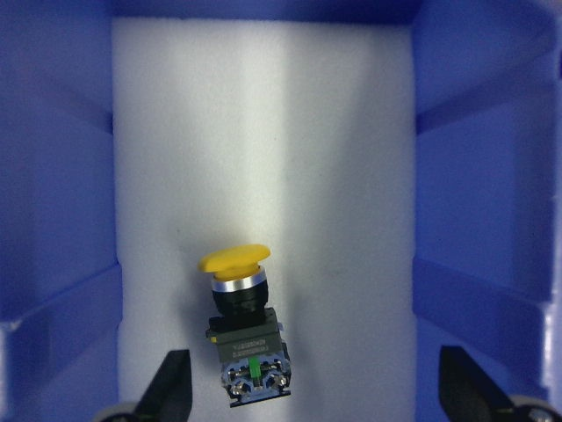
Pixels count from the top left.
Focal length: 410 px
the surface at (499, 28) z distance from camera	18 centimetres
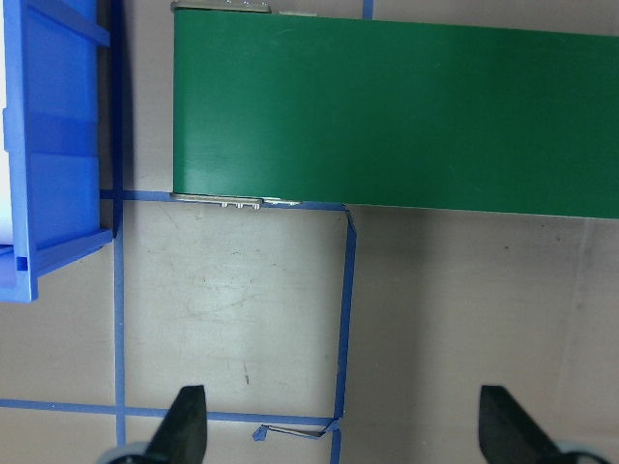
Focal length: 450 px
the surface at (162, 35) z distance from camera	43 centimetres
